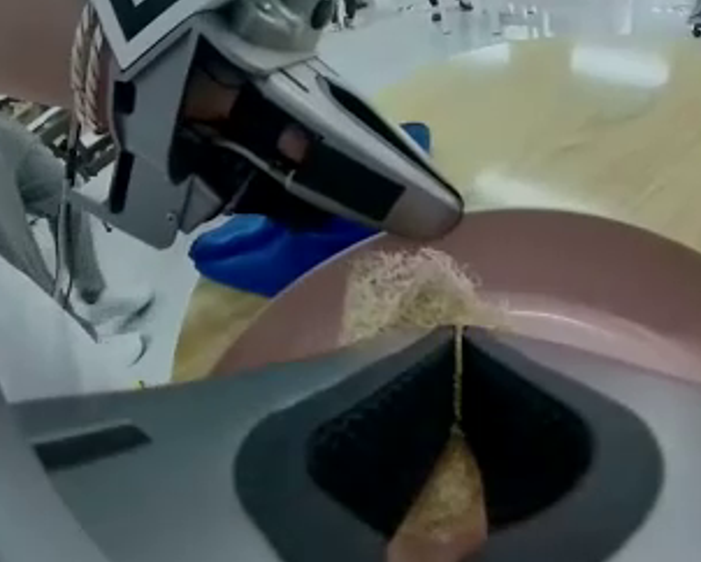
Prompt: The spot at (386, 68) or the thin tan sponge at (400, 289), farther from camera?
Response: The spot at (386, 68), by depth.

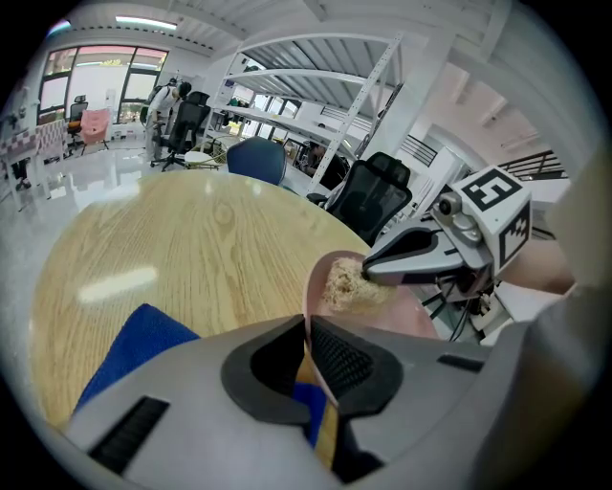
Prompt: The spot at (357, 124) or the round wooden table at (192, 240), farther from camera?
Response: The spot at (357, 124), by depth.

